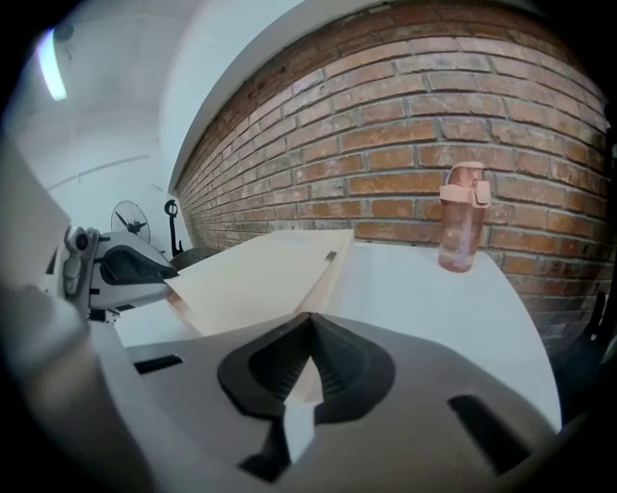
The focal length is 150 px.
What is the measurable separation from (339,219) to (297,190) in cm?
17.6

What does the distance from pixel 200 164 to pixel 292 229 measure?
1.02 meters

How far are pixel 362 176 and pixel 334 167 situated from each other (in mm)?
86

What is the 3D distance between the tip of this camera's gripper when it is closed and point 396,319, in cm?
14.5

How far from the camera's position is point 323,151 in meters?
0.37

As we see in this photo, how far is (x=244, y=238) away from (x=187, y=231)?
1984mm

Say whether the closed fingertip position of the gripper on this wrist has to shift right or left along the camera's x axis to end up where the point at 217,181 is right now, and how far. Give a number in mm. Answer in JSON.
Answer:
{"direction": "left", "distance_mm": 581}

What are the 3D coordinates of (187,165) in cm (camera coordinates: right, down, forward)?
(-119.7, -75.5, 105.4)

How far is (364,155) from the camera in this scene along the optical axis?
0.31 m

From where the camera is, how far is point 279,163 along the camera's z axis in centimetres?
47.2

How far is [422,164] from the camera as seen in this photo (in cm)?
24.7

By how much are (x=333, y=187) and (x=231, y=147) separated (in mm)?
588

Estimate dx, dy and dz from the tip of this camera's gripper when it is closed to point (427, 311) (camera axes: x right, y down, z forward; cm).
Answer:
(16.9, 4.3, 5.1)

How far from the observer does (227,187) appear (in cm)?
73.1

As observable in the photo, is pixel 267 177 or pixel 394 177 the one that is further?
pixel 267 177

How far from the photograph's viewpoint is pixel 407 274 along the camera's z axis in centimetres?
23.9

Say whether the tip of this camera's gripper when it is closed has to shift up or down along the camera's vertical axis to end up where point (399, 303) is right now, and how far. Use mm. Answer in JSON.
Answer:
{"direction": "down", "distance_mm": 38}

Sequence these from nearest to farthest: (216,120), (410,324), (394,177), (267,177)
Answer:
(410,324), (394,177), (267,177), (216,120)

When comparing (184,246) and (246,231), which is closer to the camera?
(246,231)

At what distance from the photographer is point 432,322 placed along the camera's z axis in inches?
5.58

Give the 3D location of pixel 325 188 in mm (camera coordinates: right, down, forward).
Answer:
(43, -160, 410)

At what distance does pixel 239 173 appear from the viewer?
623 mm

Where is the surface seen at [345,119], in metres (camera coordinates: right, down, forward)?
(0.089, -0.315, 0.300)

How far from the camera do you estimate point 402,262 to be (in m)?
0.28

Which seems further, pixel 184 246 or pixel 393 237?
pixel 184 246

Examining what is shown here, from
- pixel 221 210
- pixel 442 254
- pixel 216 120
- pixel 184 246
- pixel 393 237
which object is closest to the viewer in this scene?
pixel 442 254
